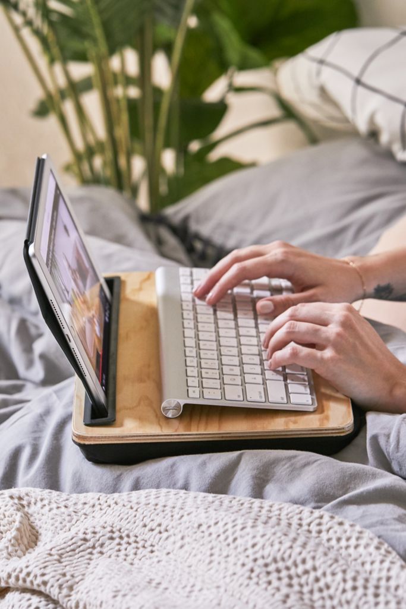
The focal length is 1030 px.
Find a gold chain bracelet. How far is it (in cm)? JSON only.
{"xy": [361, 278], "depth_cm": 108.9}
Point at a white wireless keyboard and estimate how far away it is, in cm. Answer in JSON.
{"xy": [236, 350], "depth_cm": 100.2}
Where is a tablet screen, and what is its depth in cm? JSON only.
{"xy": [76, 281], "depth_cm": 96.0}
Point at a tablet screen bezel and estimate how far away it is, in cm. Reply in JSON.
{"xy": [50, 283], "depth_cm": 85.1}
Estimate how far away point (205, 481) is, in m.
0.889
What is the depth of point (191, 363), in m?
0.974
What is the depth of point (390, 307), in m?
1.155
